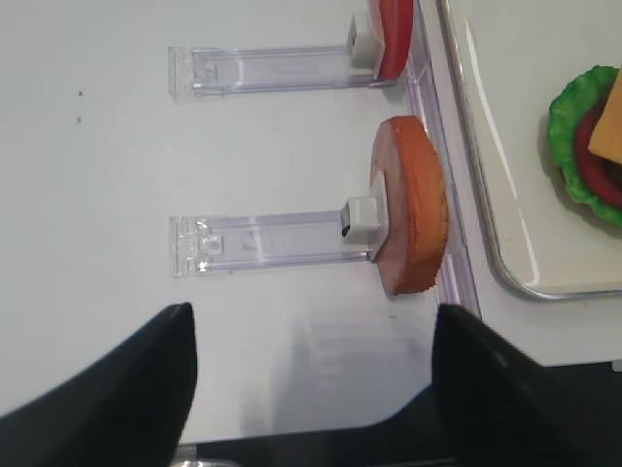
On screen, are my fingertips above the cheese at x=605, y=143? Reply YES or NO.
NO.
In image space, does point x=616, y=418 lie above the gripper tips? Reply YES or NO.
NO.
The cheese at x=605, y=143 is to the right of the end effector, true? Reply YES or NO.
YES.
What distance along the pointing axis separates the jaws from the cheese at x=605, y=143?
Something like 173 millimeters.
